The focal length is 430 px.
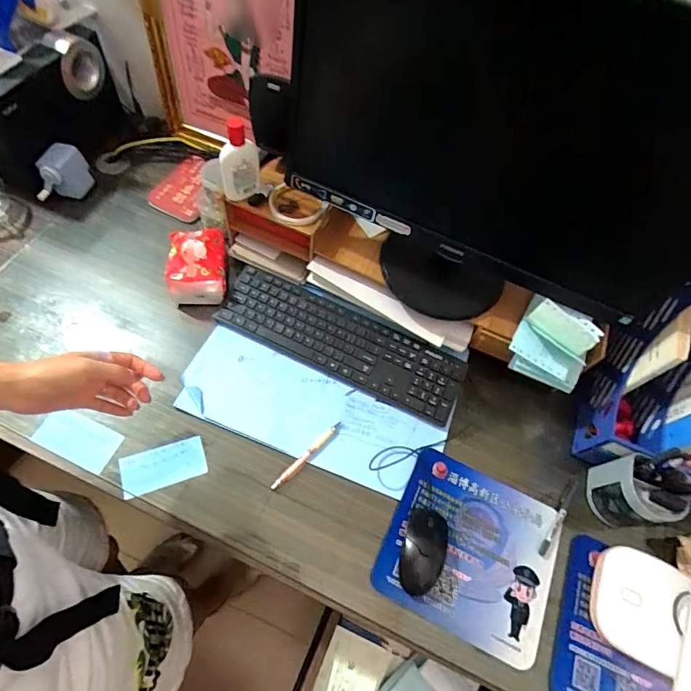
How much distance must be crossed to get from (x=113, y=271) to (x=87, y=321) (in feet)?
0.402

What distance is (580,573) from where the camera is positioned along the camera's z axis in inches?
24.80

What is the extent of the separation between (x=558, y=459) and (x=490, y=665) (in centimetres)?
33.7

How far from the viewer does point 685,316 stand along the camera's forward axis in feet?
1.861

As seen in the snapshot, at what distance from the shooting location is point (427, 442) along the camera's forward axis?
0.683 metres

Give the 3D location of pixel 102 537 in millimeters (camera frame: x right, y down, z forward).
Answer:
(-444, 351, 787)

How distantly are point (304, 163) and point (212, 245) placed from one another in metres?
0.220

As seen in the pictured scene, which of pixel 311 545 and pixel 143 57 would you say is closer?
pixel 311 545

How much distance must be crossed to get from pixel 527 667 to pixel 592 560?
7.02 inches

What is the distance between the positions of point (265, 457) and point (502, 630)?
0.405 meters

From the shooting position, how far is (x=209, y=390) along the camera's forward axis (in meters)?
0.703

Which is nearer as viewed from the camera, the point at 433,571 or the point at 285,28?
the point at 433,571

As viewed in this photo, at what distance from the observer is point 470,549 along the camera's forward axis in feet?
2.042

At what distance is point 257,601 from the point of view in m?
1.196

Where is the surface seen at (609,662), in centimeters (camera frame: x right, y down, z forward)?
(35.6, 42.8, 58.1)

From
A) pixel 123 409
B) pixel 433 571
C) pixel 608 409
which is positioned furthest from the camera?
pixel 608 409

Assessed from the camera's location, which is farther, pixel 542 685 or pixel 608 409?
pixel 608 409

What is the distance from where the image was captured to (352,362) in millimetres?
725

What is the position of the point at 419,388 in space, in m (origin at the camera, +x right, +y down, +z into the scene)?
(0.122, 0.071, 0.713)

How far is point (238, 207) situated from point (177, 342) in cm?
25.4

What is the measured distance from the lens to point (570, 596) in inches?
24.24

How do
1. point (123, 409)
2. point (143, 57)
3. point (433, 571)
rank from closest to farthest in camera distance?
point (123, 409)
point (433, 571)
point (143, 57)

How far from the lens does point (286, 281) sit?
789mm
